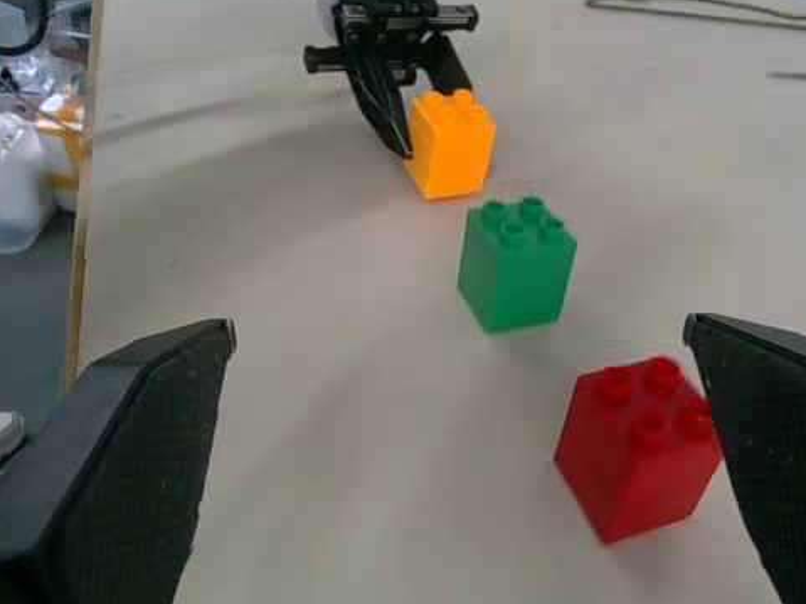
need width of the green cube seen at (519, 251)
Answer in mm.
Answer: About 44 millimeters across.
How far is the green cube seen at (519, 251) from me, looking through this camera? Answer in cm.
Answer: It's roughly 24.1 centimeters from the lens.
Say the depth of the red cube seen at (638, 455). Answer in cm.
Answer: Roughly 17.2 centimeters.
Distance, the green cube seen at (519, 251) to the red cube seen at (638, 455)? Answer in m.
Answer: I'd say 0.092 meters.
